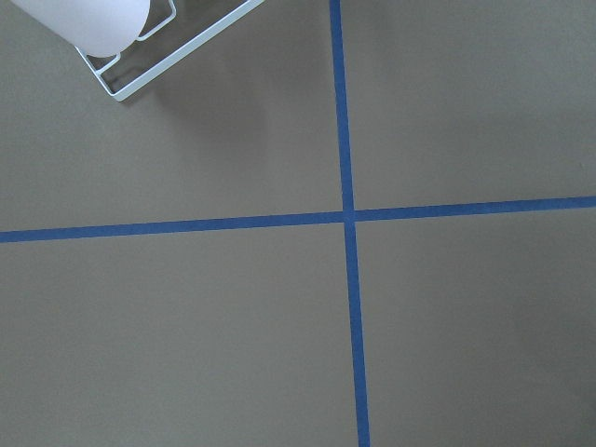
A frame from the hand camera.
**please estimate depth for the spot at pixel (278, 351)
[cm] A rough figure will do.**
38

**How far off is the spot at pixel (362, 94) from whoever took this picture in cm? A rough figure will do.**
39

**the depth at the spot at pixel (290, 237) in cm? A rough figure will do.**
38

**What's the distance to the spot at pixel (147, 59) from the camera position in cm? A rough figure will do.**
40

**I'd like the distance from the camera to the spot at pixel (346, 138). [cm] A rough figure will do.**
39

**How far is the spot at pixel (237, 122) from me, looking through this camera in cm? A rough figure will do.**
39

**Find the depth of the spot at pixel (146, 74). [cm] A rough figure will do.**
39

